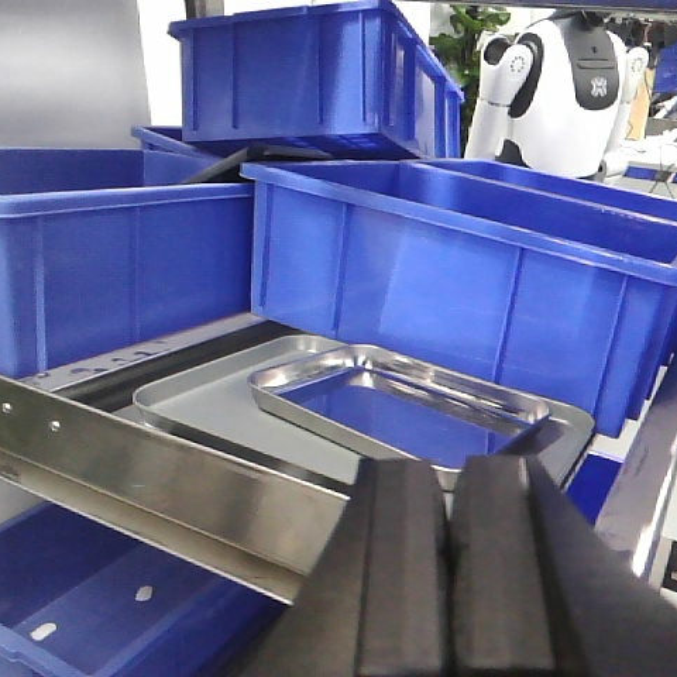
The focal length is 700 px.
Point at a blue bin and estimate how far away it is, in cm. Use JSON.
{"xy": [340, 78], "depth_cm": 97.7}
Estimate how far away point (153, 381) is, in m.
0.625
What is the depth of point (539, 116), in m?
1.838
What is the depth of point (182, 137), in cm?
109.4
